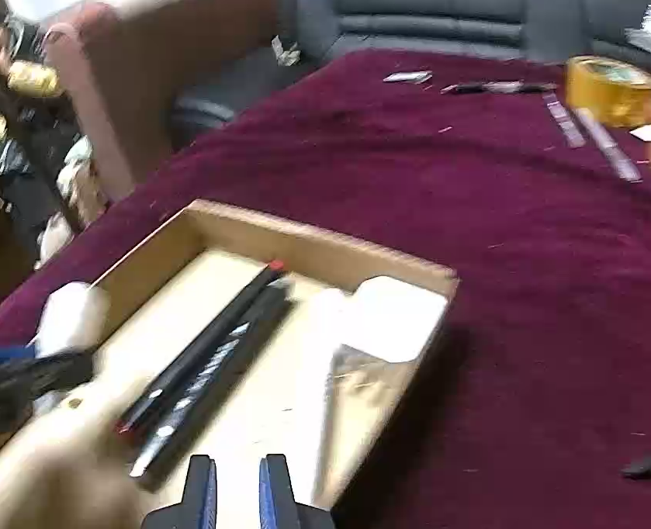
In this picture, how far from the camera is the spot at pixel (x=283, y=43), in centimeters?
156.8 cm.
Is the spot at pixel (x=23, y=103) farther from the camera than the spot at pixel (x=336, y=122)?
Yes.
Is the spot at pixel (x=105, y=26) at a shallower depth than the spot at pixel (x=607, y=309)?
No.
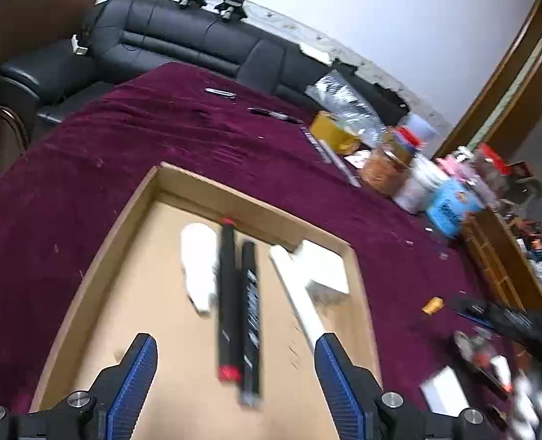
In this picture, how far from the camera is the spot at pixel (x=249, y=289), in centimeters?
22.2 cm.
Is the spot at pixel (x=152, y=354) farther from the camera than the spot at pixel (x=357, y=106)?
No.
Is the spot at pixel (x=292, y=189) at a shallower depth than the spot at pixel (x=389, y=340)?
No.
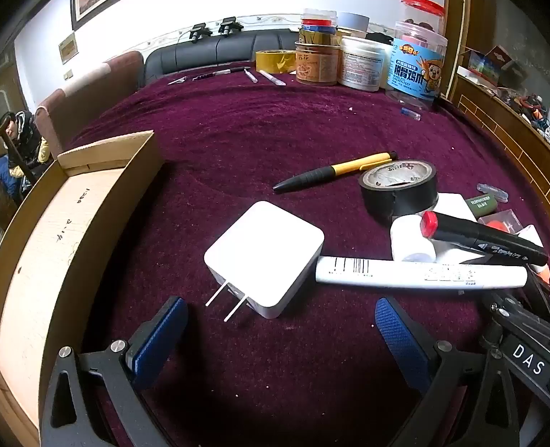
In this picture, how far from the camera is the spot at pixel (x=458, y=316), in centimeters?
9.5 cm.
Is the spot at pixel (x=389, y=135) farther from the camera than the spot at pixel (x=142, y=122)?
No.
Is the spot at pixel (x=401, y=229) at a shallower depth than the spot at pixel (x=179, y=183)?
Yes.
